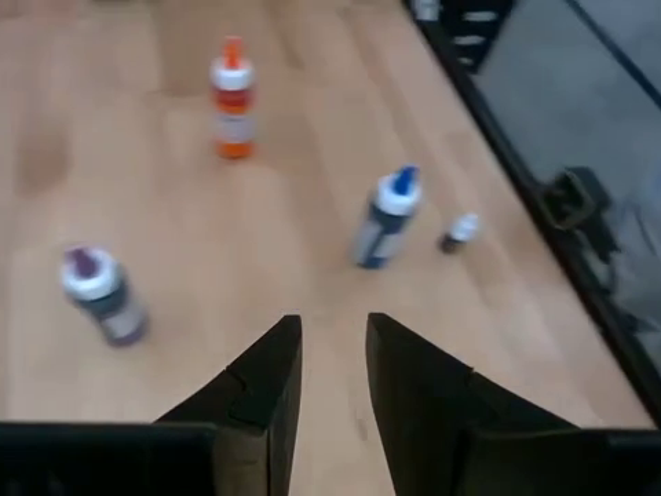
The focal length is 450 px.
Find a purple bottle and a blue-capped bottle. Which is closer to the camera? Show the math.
Purple bottle: at (92, 274), depth ≈ 25.6 cm
Blue-capped bottle: at (395, 194), depth ≈ 31.6 cm
Compare the depths: 25.6 < 31.6
Answer: purple bottle
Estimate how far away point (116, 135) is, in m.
0.434
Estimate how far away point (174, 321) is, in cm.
34.8
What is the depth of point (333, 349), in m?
0.351
